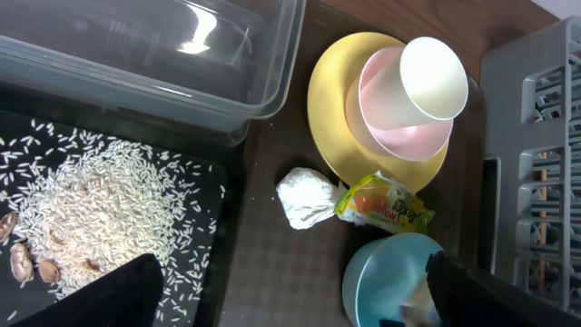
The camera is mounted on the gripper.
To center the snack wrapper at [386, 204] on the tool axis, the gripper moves 9.1 centimetres to the right and 9.0 centimetres down.
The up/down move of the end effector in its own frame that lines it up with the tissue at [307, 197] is 7.4 centimetres down.
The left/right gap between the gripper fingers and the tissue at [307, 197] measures 1.4 centimetres to the right.
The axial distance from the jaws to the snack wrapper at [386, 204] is 17.0 centimetres.
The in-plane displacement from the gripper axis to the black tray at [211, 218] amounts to 7.2 centimetres to the left and 8.7 centimetres down.
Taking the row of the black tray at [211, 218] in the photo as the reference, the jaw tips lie below it.
